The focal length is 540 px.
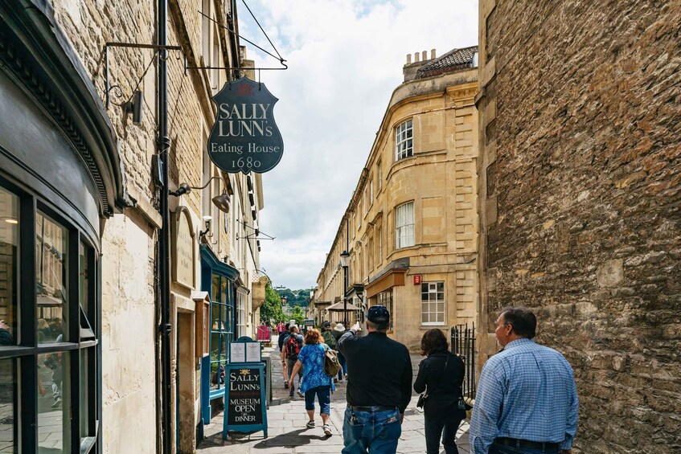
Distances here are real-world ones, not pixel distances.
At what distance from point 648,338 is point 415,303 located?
16.2 m

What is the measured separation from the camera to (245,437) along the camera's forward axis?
7.72m

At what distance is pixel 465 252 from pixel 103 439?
59.2ft

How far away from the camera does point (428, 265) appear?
20.9 m

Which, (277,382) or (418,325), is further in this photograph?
(418,325)

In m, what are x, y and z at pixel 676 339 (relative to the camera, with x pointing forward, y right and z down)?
(4.57, 2.84, 0.95)

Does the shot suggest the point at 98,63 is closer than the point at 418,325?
Yes

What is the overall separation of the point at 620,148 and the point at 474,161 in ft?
51.5

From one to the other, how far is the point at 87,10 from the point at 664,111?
4729 mm

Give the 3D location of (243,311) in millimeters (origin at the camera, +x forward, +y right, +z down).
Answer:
(16734, -3005, 2608)

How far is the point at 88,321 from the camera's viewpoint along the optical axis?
3240 millimetres

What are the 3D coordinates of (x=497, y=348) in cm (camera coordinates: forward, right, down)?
(806, 233, 181)

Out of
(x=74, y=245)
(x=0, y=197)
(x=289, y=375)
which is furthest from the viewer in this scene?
(x=289, y=375)

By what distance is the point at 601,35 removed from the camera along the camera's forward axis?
5.81 m

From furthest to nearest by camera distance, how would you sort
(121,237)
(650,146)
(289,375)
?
(289,375), (650,146), (121,237)

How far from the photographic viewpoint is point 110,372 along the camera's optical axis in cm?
379

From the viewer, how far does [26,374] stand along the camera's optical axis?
7.06 feet

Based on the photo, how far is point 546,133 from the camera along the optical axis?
6980 millimetres

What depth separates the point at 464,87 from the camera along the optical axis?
68.1 feet

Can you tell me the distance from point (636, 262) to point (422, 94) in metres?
17.2

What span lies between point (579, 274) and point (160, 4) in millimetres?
5452

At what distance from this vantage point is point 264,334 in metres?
28.4

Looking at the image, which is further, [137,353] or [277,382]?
[277,382]
